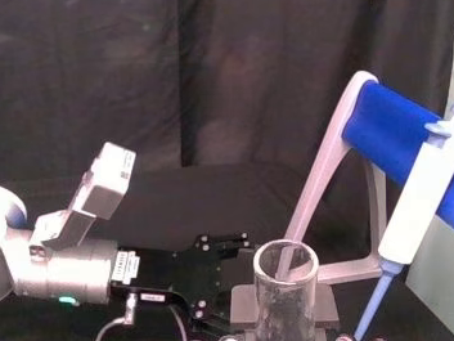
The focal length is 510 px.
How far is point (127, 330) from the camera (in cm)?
54.2
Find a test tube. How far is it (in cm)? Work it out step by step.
Position in the image: (286, 291)
Edge pixels: (256, 321), (314, 321)
Size in pixels = 314 - 256 = 58 px
True size: about 1.6 cm
Depth = focal length * true size / size in pixels = 510 * 1.6 / 58 = 14.1 cm
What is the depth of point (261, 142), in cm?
95.3
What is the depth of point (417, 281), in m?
1.10
